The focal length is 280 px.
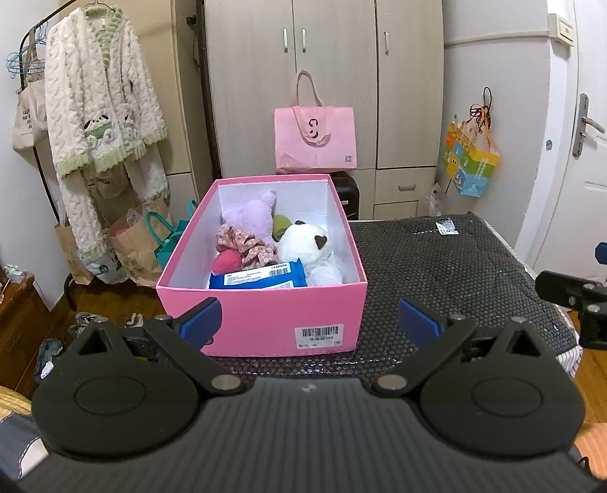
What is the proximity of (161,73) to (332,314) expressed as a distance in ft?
4.140

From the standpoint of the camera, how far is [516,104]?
680 mm

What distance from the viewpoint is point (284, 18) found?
0.874 meters

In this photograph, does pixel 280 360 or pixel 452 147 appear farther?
pixel 452 147

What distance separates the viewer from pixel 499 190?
2.790 ft

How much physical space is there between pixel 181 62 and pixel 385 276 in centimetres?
124.2

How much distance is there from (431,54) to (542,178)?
75.1cm

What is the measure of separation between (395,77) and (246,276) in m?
1.111

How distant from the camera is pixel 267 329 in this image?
268 mm

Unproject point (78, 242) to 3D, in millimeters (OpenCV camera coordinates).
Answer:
(-811, 29, 766)

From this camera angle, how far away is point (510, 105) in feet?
2.332

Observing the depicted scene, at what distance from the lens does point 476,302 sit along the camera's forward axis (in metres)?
0.352

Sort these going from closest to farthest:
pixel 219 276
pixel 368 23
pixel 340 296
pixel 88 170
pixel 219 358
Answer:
pixel 340 296 → pixel 219 358 → pixel 219 276 → pixel 88 170 → pixel 368 23

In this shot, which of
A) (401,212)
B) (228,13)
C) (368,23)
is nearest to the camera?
(228,13)

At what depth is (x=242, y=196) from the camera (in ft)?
1.619

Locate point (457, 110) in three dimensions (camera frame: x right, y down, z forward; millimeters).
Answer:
(681, -560, 1067)

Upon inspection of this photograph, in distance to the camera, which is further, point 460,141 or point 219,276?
point 460,141

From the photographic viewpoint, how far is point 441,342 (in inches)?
3.02

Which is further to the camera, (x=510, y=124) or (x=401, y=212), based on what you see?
(x=401, y=212)

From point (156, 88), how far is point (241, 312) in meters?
1.219

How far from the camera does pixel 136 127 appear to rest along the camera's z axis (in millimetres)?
931

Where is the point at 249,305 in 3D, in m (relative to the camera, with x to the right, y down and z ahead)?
(-0.052, 0.064, 0.248)

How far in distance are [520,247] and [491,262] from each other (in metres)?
0.551
